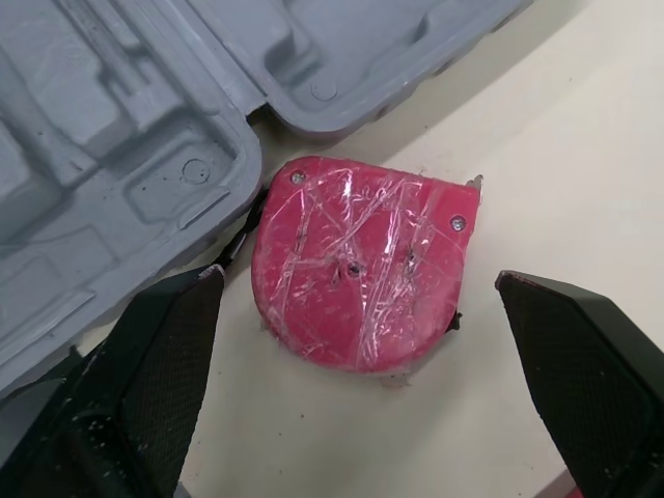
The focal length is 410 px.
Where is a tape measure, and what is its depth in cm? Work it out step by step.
Position in the image: (363, 265)
Endpoints: (252, 252), (461, 280)
Size in pixels = √((461 - 252)² + (280 - 252)²) = 211 px
Actual size ≈ 5.7 cm
Distance from the camera = focal length × actual size / size in pixels = 410 × 5.7 / 211 = 11.1 cm
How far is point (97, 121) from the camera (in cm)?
11.0
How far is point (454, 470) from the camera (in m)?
0.12
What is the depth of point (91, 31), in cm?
11.7
